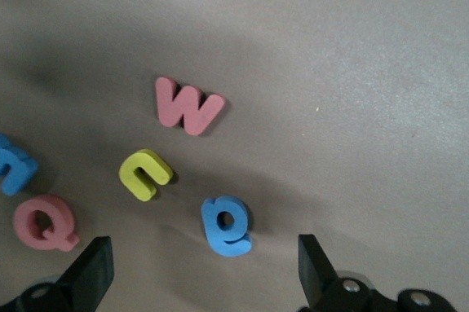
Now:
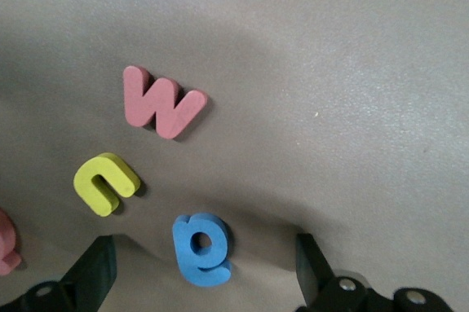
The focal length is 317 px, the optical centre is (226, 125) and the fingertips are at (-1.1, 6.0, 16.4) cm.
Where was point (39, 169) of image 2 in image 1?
[90, 164]
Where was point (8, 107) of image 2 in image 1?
[61, 113]
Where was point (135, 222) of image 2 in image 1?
[171, 205]
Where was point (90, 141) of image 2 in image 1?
[131, 139]
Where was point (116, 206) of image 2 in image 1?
[154, 192]
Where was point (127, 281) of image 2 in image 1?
[165, 253]
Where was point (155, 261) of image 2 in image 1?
[188, 236]
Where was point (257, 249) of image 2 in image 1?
[272, 225]
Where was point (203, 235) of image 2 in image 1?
[227, 214]
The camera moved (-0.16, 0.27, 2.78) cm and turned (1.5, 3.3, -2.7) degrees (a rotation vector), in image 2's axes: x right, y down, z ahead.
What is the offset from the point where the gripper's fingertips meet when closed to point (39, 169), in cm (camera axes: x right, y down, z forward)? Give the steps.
Match in image 1: (90, 164)
Lens distortion: small
Corrected for the turn = (90, 164) rotated by (-1.5, -3.3, 2.7) degrees = (65, 167)
Disparity in x = 65 - 39 = 26 px
Pixels from centre = 65 - 226 = -161 px
Depth = (focal length * move right - pixels from centre * move ahead) / disparity = (317 * (-0.16) - (-161) * 2.78) / 26 = (-50.72 - (-447.58)) / 26 = 396.86 / 26 = 15.3 cm
Right of the camera: about -9.2 cm
Down from the camera: about 2.1 cm
From the fingertips = (right, down, depth) - fingertips = (-9.2, 2.1, 15.3) - (-1.1, 6.0, 16.4) = (-8.1, -3.9, -1.1) cm
Between the fingers? no
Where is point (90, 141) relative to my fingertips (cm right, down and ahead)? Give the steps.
Match in image 1: (131, 139)
Lens distortion: small
Corrected for the turn = (131, 139) rotated by (-1.5, -3.3, 2.7) degrees = (110, 143)
Disparity in x = 110 - 90 = 20 px
Pixels from centre = 110 - 226 = -116 px
Depth = (focal length * move right - pixels from centre * move ahead) / disparity = (317 * (-0.16) - (-116) * 2.78) / 20 = (-50.72 - (-322.48)) / 20 = 271.76 / 20 = 13.6 cm
Right of the camera = (x - centre x) * depth / focal length = (90 - 226) * 13.6 / 317 = -5.8 cm
Down from the camera = (y - centre y) * depth / focal length = (141 - 125) * 13.6 / 317 = 0.7 cm
From the fingertips = (right, down, depth) - fingertips = (-5.8, 0.7, 13.6) - (-1.1, 6.0, 16.4) = (-4.7, -5.3, -2.8) cm
Between the fingers? no
